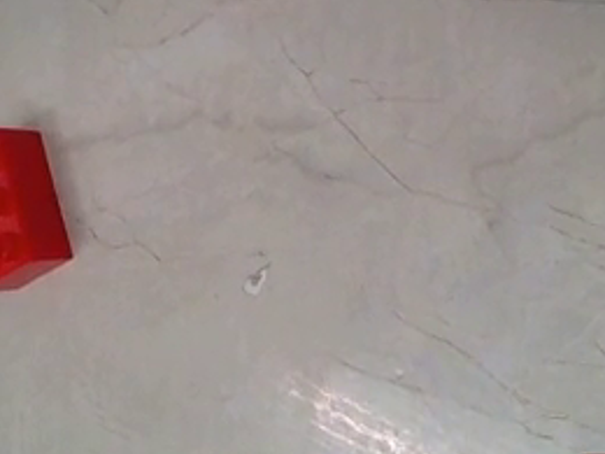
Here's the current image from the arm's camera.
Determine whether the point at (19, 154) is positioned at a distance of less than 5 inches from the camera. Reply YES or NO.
NO
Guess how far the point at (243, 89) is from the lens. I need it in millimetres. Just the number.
265
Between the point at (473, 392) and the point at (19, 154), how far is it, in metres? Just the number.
0.169
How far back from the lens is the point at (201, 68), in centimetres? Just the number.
27.4
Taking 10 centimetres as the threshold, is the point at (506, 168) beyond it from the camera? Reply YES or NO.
YES
